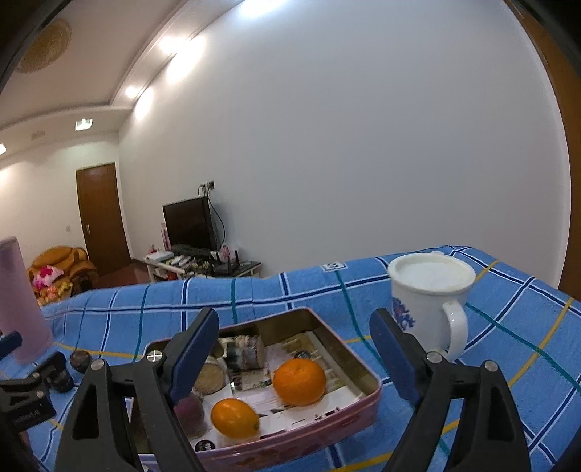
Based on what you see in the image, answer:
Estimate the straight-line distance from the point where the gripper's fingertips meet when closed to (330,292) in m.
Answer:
0.179

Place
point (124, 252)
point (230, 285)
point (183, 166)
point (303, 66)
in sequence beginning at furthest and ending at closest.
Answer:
point (124, 252)
point (183, 166)
point (303, 66)
point (230, 285)

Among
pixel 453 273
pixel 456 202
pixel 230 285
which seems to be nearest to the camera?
pixel 453 273

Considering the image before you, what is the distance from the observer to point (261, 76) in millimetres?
1199

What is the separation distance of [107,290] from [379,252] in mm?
1179

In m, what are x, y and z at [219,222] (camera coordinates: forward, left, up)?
(1.774, 0.610, 0.235)

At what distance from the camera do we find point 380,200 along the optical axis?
1.072 metres

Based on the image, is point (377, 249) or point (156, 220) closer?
point (377, 249)

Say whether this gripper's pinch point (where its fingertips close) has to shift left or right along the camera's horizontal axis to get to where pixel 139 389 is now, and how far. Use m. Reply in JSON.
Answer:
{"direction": "left", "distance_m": 0.052}

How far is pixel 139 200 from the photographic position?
275.0 cm

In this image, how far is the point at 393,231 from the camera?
3.541ft

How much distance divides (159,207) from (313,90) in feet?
7.391

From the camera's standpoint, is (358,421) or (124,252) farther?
(124,252)

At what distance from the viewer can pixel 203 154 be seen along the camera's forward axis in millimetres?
1700

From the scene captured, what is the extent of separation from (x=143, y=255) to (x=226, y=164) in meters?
2.662

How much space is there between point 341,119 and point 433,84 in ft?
1.848

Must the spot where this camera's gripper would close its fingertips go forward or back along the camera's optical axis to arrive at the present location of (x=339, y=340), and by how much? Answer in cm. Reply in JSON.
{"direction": "forward", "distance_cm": 6.5}

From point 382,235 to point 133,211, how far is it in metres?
3.721

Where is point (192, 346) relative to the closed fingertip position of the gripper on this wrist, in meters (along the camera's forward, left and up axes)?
(-0.048, 0.043, -0.004)

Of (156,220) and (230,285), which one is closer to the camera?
(230,285)

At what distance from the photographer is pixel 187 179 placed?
1.903 meters

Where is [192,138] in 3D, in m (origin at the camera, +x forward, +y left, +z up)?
(1.729, 0.935, 1.040)

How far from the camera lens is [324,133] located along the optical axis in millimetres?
1123

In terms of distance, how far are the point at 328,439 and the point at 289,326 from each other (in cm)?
15.5

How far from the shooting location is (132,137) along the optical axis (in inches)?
100.67

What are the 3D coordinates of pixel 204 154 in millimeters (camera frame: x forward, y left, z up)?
(1689, 758, 825)

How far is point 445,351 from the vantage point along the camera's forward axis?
177 mm
